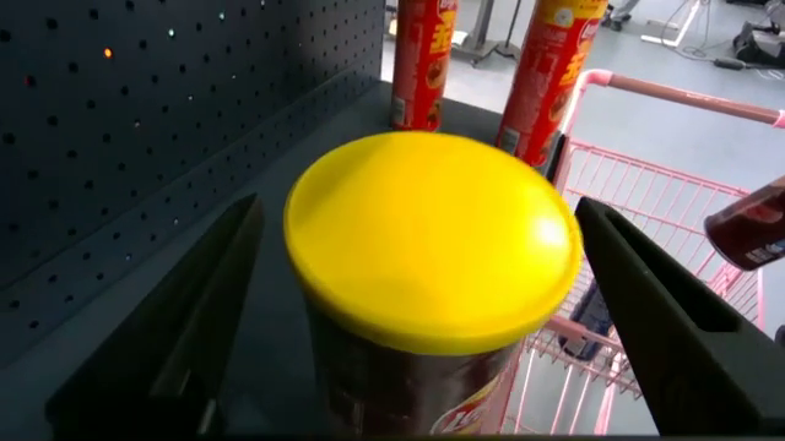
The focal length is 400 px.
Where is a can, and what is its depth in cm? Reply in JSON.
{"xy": [412, 97], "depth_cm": 46.9}
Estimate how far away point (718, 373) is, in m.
0.071
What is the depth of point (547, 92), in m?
0.417
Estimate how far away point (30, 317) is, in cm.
27.7
